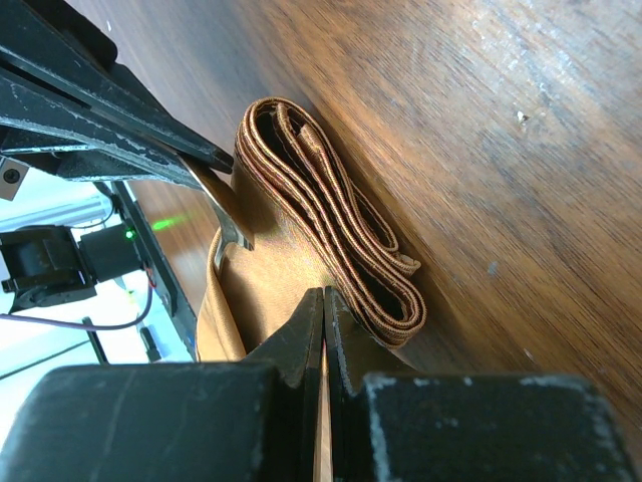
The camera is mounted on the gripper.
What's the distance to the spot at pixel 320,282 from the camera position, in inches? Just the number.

5.6

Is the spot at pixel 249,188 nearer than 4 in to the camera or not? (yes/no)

no

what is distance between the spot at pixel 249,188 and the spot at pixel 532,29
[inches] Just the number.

3.8

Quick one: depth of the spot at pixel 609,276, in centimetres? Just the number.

7.4

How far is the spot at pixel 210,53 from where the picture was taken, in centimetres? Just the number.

17.7

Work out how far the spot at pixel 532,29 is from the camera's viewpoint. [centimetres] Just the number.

7.0

